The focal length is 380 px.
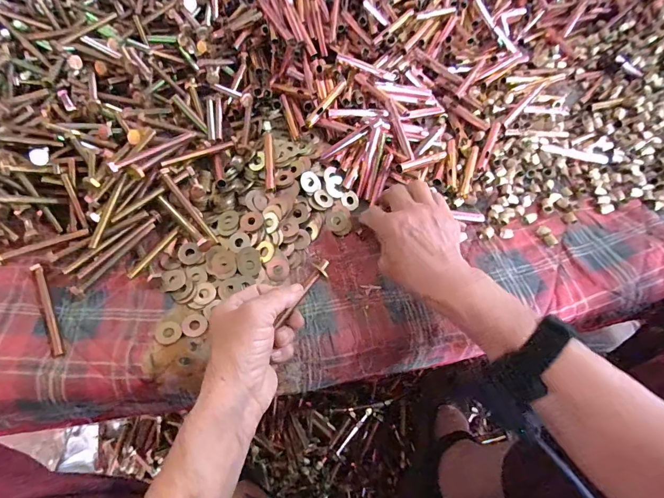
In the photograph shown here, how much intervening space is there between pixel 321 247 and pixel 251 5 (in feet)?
1.253

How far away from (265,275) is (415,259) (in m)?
0.156

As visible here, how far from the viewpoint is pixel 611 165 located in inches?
20.23

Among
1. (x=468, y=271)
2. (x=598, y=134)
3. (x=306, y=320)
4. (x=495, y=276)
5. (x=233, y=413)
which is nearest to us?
(x=233, y=413)

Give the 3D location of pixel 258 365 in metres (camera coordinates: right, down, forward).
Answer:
(-0.056, 0.088, 0.281)

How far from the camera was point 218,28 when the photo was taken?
0.550 m

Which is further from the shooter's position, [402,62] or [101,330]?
[402,62]

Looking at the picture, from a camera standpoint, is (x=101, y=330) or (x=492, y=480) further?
(x=492, y=480)

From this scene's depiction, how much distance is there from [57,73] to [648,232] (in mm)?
760

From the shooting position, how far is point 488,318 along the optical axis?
31.2cm

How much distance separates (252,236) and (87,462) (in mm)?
580

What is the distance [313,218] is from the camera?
438mm

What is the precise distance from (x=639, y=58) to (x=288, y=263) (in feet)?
1.975

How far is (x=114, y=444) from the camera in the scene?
66.0 cm

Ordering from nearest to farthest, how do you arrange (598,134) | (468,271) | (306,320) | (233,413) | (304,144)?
1. (233,413)
2. (468,271)
3. (306,320)
4. (304,144)
5. (598,134)

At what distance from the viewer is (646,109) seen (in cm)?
54.4

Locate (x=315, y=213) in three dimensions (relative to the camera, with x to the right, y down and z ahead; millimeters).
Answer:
(-21, -41, 440)

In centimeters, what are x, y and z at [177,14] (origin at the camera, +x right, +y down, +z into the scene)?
(-23.3, -35.2, 55.2)

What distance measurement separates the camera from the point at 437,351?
1.318 feet

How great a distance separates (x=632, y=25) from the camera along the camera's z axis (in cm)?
62.5

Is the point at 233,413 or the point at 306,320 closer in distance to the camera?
the point at 233,413

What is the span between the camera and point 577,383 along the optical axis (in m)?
0.277

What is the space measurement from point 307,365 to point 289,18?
0.466m
